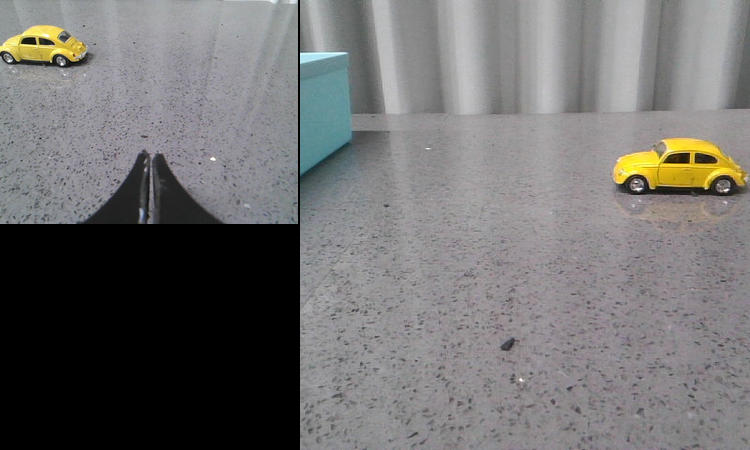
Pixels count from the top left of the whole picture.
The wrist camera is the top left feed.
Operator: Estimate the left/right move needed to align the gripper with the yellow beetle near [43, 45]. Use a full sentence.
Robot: With respect to the gripper tips, the lateral displacement of the yellow beetle near [43, 45] is 12.9 centimetres to the left.
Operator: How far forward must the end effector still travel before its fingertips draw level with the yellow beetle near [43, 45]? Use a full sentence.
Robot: Along where the gripper points, the separation between its tips and the yellow beetle near [43, 45] is 19.2 centimetres.
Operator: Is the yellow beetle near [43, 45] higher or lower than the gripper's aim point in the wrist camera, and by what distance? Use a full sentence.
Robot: For the arm to point straight at the yellow beetle near [43, 45], its up/down shift in the gripper's own frame is 4.3 centimetres up.
